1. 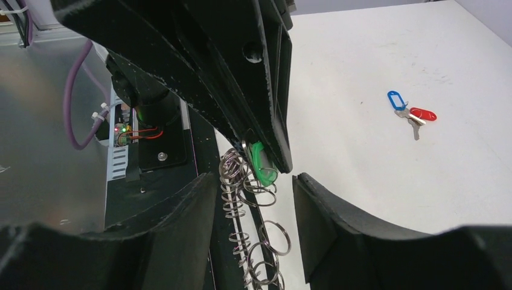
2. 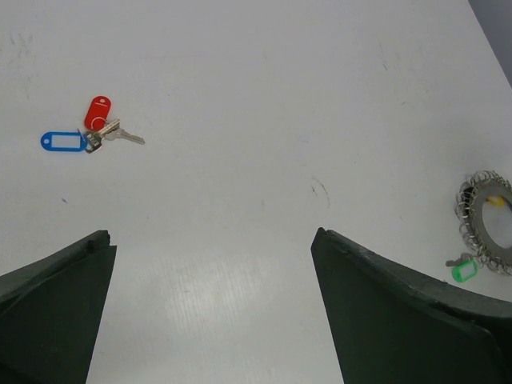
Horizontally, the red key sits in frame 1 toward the right.
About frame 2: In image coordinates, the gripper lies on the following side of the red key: right.
